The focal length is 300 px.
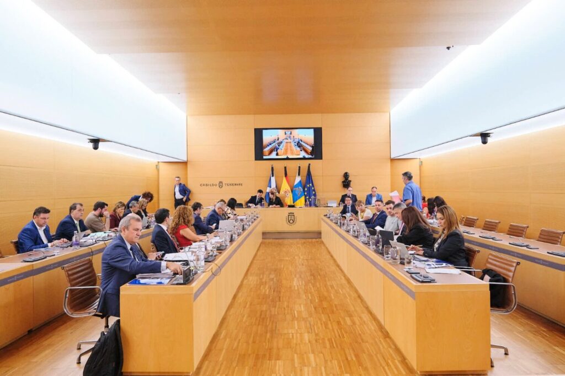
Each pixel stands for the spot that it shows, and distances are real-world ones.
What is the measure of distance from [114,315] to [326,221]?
21.1ft

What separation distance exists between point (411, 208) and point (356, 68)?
4100 mm

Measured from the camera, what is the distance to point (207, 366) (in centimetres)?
271

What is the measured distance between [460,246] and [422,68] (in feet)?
16.8

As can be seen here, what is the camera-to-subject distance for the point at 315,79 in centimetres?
754

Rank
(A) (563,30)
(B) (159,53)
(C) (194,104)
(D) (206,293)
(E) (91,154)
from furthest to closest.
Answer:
(C) (194,104) → (E) (91,154) → (B) (159,53) → (A) (563,30) → (D) (206,293)

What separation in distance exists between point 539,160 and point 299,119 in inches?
285

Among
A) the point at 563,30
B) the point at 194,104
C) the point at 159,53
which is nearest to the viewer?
the point at 563,30

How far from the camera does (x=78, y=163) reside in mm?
7156

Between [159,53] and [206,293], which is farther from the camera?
[159,53]

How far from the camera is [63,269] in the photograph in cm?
289

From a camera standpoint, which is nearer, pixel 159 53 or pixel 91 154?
pixel 159 53

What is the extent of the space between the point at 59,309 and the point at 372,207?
836 centimetres

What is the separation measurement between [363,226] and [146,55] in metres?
5.31

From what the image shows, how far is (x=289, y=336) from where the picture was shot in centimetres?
329

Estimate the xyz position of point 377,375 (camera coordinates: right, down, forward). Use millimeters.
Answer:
(800, 1588, 2545)

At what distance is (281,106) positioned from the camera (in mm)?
10195

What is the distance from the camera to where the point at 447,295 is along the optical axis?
8.03 feet

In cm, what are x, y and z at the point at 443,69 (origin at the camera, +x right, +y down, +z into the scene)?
(388, -287, 726)

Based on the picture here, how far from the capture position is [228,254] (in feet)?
13.0

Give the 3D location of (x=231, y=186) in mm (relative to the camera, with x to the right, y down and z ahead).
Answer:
(-1934, -73, 11414)

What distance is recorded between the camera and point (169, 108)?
10.1 meters

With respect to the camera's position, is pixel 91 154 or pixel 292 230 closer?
pixel 91 154
